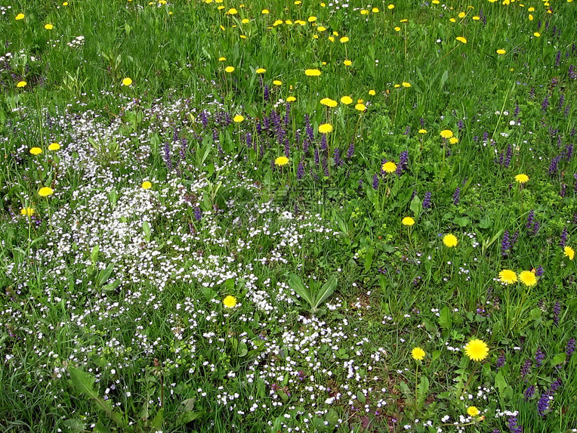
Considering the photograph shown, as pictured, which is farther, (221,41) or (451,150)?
(221,41)

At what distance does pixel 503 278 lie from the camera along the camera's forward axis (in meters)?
2.62

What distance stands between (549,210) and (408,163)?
100 centimetres

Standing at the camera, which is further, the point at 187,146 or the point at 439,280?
the point at 187,146

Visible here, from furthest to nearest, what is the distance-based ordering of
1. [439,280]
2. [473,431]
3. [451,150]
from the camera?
[451,150] → [439,280] → [473,431]

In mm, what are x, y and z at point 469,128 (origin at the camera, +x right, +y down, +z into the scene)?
(1463, -716, 4037)

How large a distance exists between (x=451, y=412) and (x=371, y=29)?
14.3 ft

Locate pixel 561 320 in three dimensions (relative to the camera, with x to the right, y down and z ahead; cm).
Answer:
(149, 56, 275)

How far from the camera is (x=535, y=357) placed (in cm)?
258

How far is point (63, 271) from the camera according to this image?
3036 mm

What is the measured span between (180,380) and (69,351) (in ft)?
2.00

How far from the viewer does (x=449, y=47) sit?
5138 mm

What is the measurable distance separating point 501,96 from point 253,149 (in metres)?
2.32

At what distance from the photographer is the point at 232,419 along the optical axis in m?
2.41

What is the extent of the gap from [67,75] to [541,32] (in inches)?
197

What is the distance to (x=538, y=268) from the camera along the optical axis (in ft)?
9.63

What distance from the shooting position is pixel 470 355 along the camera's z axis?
2.30 m

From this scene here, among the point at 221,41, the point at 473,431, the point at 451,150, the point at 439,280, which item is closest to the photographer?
the point at 473,431

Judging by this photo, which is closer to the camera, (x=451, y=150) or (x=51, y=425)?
(x=51, y=425)

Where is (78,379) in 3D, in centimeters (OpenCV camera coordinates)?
(-97, 75, 229)

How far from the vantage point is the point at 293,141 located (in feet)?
13.3

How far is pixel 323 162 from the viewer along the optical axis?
3781 mm

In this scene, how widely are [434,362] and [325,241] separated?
3.31ft
